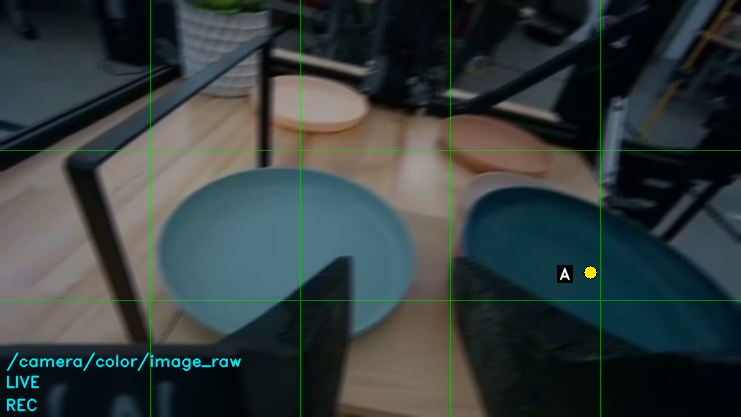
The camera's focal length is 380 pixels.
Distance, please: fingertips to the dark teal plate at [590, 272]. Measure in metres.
The distance separating the dark teal plate at [590, 272] from the fingertips is 0.260 meters.
